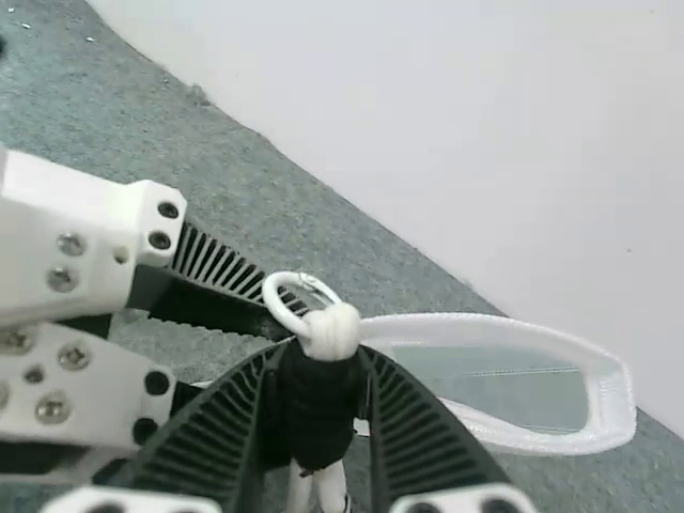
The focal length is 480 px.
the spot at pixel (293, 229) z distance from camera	47.3 centimeters
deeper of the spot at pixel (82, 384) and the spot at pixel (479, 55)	the spot at pixel (479, 55)
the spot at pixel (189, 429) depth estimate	9.3 centimeters
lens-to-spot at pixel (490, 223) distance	49.1 centimeters
